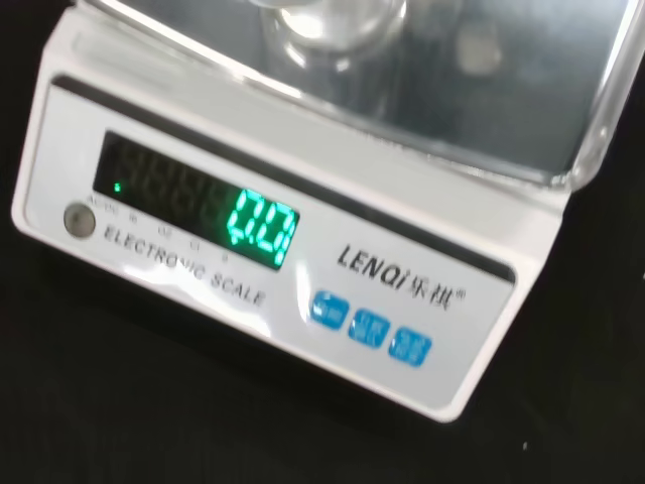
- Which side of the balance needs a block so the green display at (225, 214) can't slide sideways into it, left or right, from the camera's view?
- left
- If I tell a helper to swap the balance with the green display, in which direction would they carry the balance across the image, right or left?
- left
